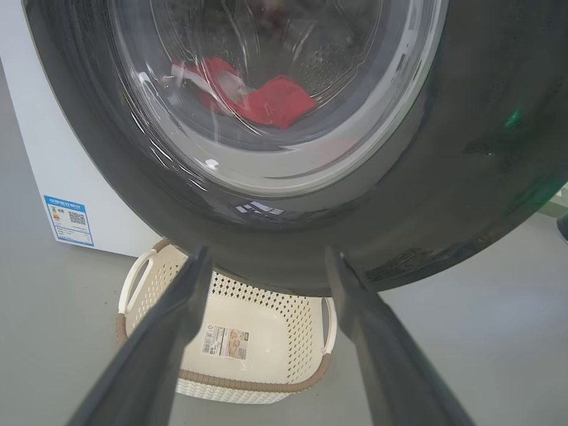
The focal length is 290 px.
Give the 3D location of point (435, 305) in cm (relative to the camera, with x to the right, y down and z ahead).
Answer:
(36.7, 22.5, 71.9)

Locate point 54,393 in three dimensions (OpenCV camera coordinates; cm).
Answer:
(-31.7, 25.1, 37.4)

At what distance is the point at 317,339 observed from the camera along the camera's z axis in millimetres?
434

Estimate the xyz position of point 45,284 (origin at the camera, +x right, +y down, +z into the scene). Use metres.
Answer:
(-0.425, 0.128, 0.484)

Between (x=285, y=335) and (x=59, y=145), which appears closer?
(x=59, y=145)

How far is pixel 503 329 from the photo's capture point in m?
0.72

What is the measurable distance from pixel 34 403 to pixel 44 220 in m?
0.36

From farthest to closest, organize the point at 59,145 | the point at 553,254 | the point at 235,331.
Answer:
the point at 553,254
the point at 235,331
the point at 59,145

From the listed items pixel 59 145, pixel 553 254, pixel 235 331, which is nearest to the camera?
pixel 59 145

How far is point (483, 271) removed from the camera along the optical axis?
2.868ft

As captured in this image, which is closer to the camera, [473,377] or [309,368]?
[309,368]

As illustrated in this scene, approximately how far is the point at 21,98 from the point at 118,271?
33.1 centimetres

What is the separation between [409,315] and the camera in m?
0.67

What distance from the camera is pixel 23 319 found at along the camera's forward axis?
0.43 meters

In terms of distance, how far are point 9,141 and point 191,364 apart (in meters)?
0.75

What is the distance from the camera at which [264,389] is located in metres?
0.34

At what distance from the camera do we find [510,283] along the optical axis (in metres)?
0.87

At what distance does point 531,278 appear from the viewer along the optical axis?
35.97 inches

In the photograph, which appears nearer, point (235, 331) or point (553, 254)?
point (235, 331)

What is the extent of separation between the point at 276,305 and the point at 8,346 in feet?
1.41

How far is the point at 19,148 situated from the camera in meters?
0.68

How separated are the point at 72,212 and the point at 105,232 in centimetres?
6.4

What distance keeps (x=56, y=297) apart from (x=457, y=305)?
0.87 m
